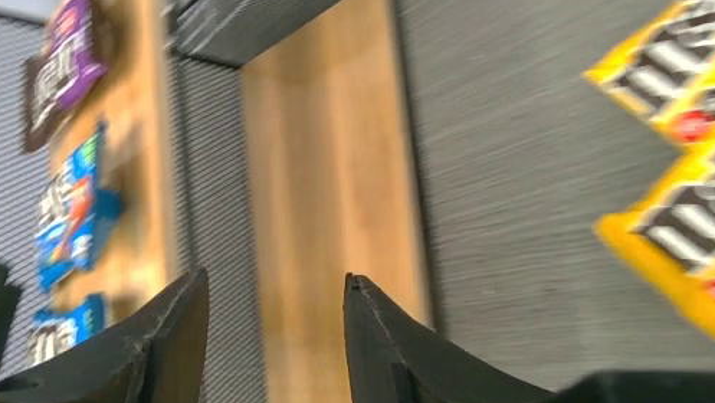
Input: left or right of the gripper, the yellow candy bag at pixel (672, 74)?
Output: right
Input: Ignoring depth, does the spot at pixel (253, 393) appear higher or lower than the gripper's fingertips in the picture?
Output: Lower.
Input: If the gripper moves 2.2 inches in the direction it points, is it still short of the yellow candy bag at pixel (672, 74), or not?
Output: Yep.
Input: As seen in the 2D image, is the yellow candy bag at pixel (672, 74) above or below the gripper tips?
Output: Above.
